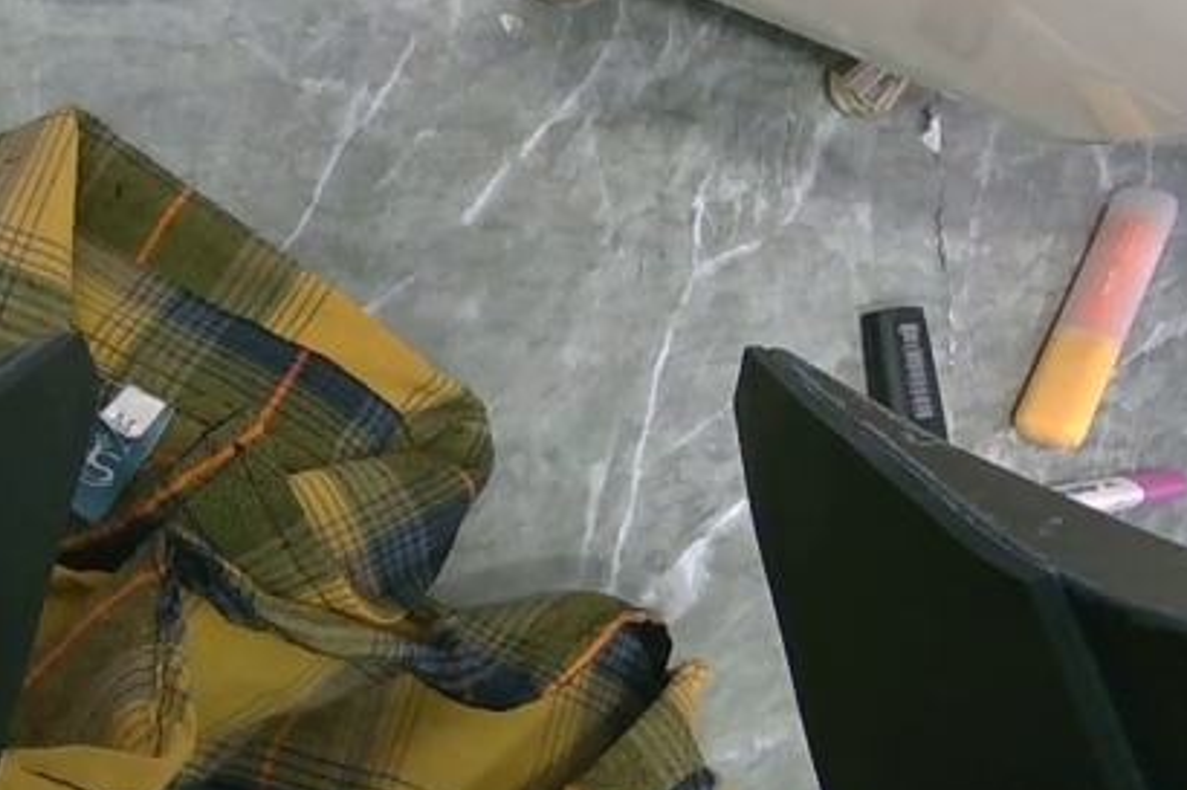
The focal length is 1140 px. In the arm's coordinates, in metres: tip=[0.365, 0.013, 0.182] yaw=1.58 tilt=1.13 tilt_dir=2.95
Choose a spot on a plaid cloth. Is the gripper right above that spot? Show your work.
Plaid cloth: at (259, 730)
Where the gripper would land: (205, 413)
Offset right in the picture ~ 0.018 m
Offset up in the picture ~ -0.074 m
Picture right, in the arm's axes = (cos(yaw), sin(yaw)) = (cos(1.58), sin(1.58)) = (-0.009, 1.000)
Picture up, in the arm's axes = (-sin(yaw), cos(yaw)) = (-1.000, -0.009)
Move = offset right * picture right + offset up * picture up = 0.018 * (-0.009, 1.000) + (-0.074) * (-1.000, -0.009) = (0.074, 0.019) m
New position = tip + move = (0.365, 0.013) + (0.074, 0.019) = (0.439, 0.032) m
Length of the move = sqrt(0.074**2 + 0.019**2) = 0.076 m
Lined up (within 0.02 m)? 0.076 >= 0.02, so no
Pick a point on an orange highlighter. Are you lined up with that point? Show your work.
Orange highlighter: at (1081, 354)
Where the gripper would land: (205, 413)
Offset right in the picture ~ 0.321 m
Offset up in the picture ~ 0.032 m
Picture right, in the arm's axes = (cos(yaw), sin(yaw)) = (cos(1.58), sin(1.58)) = (-0.009, 1.000)
Picture up, in the arm's axes = (-sin(yaw), cos(yaw)) = (-1.000, -0.009)
Move = offset right * picture right + offset up * picture up = 0.321 * (-0.009, 1.000) + 0.032 * (-1.000, -0.009) = (-0.035, 0.321) m
New position = tip + move = (0.365, 0.013) + (-0.035, 0.321) = (0.330, 0.334) m
Length of the move = sqrt((-0.035)**2 + 0.321**2) = 0.323 m
Lined up (within 0.02 m)? 0.323 >= 0.02, so no
